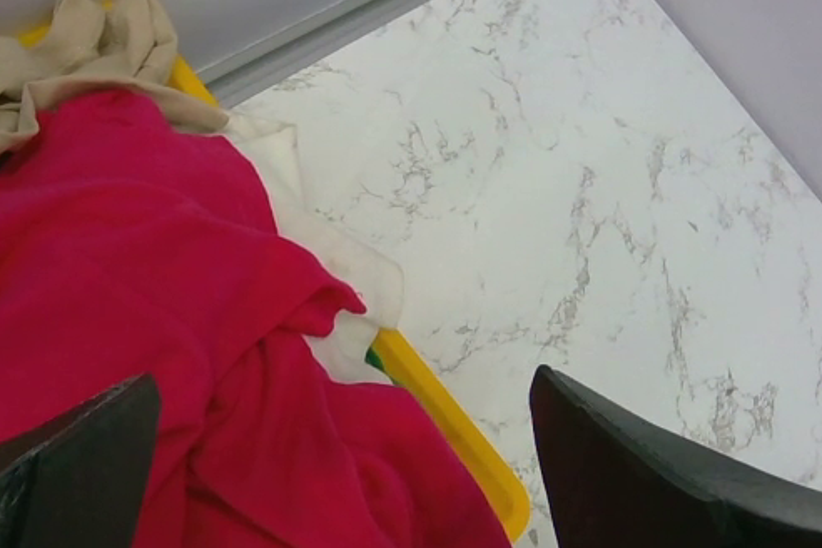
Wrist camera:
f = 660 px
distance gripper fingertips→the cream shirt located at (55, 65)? It's 0.261 meters.
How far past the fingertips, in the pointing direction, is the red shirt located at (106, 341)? About 0.053 meters.
